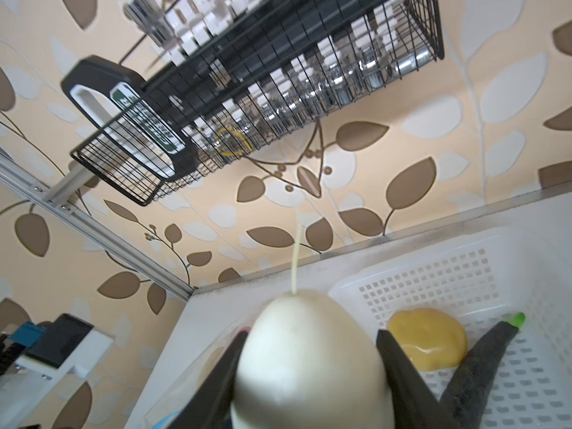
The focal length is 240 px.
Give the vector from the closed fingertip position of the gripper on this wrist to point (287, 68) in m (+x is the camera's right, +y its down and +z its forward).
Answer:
(-0.008, -0.159, 0.098)

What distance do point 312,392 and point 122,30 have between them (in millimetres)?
479

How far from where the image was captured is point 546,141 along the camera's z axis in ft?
1.027

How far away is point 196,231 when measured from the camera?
0.644 m

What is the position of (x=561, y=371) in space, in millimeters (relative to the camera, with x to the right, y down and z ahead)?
(284, 153, 218)

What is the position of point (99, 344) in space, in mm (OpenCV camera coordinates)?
(-156, 103, 228)

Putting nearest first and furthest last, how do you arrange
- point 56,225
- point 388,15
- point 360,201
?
point 388,15 → point 360,201 → point 56,225

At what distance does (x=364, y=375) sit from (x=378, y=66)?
0.609 ft

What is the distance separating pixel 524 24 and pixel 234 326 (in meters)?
0.676

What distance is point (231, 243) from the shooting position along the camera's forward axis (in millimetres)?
646

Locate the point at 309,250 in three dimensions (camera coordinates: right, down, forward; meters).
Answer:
(0.064, 0.082, 0.595)

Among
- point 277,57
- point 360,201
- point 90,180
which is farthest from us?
point 90,180

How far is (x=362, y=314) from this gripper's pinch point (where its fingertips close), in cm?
29.4

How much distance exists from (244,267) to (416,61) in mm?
636

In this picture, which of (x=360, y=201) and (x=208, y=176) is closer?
(x=360, y=201)

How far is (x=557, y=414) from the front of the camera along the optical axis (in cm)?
20.8

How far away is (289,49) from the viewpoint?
179mm

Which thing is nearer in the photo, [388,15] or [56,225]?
[388,15]

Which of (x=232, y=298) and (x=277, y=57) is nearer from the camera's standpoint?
(x=277, y=57)

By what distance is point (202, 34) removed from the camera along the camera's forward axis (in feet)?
0.628

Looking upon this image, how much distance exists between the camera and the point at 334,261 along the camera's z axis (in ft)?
1.723

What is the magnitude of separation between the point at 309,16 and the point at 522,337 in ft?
1.264

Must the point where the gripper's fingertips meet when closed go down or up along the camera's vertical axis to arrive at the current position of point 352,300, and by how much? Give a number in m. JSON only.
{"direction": "down", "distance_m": 0.070}

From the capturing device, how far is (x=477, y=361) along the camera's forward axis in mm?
245

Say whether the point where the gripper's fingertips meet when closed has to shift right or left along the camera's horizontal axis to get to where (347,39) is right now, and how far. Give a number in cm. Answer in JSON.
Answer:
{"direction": "right", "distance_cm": 3.4}

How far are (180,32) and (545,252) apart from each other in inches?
15.13

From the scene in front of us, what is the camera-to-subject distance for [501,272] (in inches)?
10.42
